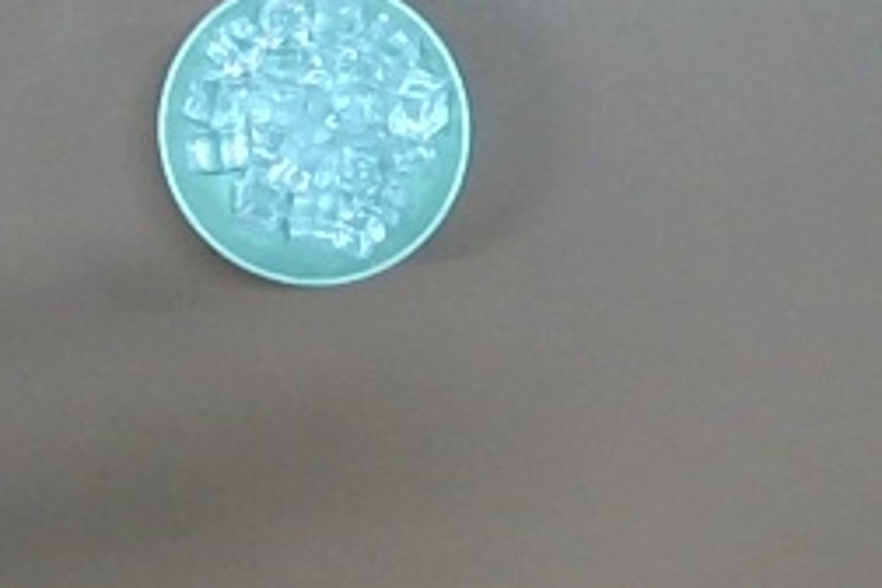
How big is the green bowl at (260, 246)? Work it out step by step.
Actual size: about 13.5 cm
Edge pixels: (203, 20), (424, 240)
Apparent size = sqrt((424 - 203)^2 + (240 - 20)^2) = 312 px
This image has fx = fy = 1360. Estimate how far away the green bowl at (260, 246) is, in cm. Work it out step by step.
Depth = focal length * actual size / apparent size = 1360 * 13.5 / 312 = 58.8 cm
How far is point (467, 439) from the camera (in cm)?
66.2
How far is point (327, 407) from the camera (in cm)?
65.9
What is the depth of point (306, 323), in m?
0.65
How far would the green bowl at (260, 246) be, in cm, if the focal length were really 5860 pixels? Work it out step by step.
Depth = focal length * actual size / apparent size = 5860 * 13.5 / 312 = 253.6 cm
